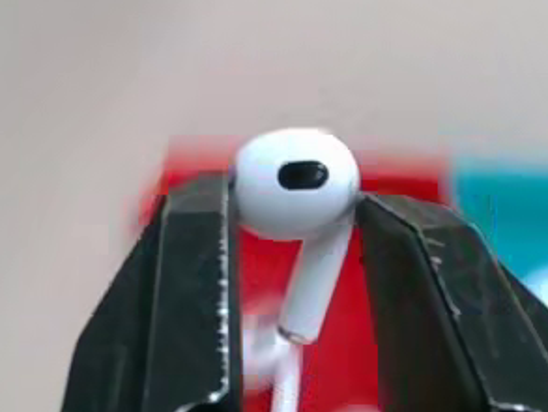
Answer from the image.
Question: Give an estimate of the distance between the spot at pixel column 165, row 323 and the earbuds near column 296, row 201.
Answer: 3.8 cm

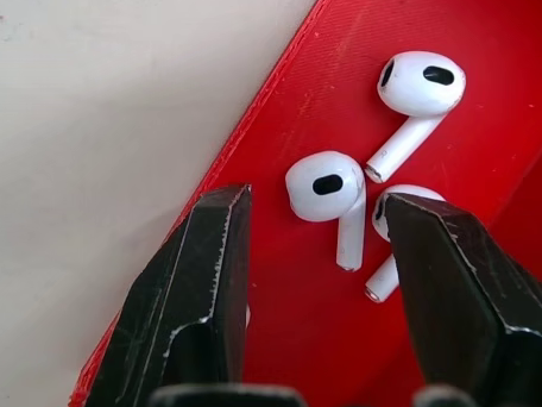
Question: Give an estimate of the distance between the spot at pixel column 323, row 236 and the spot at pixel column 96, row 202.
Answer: 5.6 cm

